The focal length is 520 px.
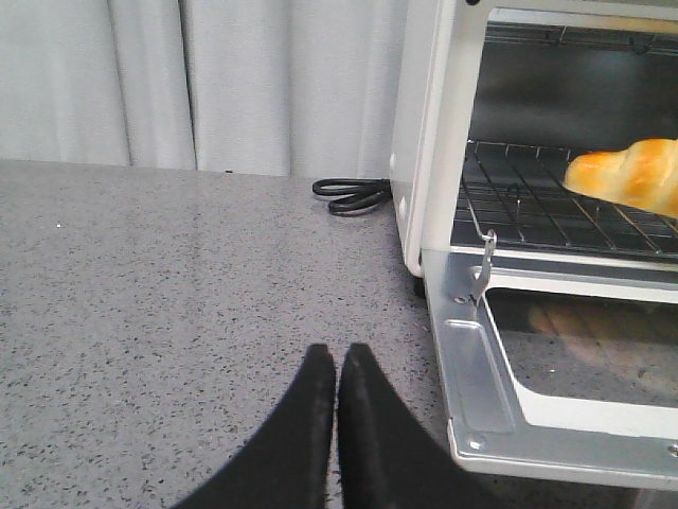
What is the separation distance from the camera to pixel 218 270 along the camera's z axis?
383 millimetres

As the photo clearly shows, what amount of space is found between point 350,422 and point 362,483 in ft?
0.066

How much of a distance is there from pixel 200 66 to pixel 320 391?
1.716 feet

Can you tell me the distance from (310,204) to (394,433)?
17.84 inches

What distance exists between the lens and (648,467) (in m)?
0.185

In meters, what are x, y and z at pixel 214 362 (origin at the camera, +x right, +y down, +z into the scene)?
(-0.068, 0.070, 0.286)

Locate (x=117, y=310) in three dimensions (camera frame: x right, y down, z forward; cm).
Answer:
(-13.9, 4.8, 32.8)

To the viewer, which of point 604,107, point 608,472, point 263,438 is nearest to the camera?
point 263,438

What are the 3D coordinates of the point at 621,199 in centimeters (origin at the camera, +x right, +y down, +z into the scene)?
(16.1, -1.9, 30.1)

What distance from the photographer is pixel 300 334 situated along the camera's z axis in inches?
12.34

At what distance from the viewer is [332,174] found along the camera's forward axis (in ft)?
1.996

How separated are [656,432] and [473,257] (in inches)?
5.69

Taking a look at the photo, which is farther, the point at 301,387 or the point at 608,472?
the point at 608,472

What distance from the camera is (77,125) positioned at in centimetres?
58.0

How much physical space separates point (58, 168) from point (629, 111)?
1.900 feet

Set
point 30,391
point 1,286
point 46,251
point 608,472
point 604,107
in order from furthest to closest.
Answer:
1. point 604,107
2. point 46,251
3. point 1,286
4. point 30,391
5. point 608,472

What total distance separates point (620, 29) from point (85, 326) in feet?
1.143

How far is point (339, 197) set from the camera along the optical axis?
0.542 m

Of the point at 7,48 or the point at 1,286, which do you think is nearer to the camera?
the point at 1,286

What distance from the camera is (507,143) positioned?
466mm

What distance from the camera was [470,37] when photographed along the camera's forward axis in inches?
10.82

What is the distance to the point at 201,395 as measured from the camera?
26.2 cm
